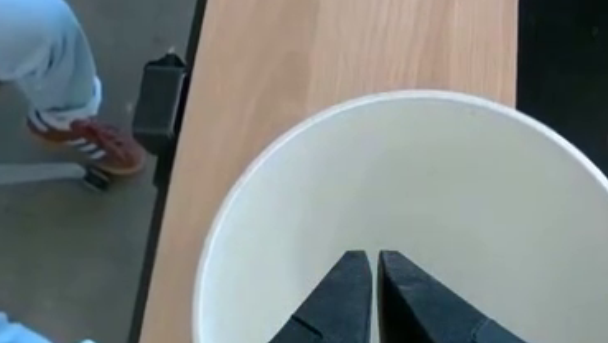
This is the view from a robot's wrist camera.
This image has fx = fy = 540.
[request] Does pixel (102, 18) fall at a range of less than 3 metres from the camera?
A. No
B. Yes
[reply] B.
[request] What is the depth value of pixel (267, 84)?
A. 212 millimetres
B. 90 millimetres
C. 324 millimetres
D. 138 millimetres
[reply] C.
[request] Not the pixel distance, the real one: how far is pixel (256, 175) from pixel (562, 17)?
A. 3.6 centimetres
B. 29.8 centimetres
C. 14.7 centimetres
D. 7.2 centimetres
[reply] B.
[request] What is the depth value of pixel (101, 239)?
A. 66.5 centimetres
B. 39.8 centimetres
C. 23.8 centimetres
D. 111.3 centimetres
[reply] D.
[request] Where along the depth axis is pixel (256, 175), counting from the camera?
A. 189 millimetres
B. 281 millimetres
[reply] A.
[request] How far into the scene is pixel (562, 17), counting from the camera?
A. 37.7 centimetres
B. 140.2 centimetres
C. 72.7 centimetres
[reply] A.
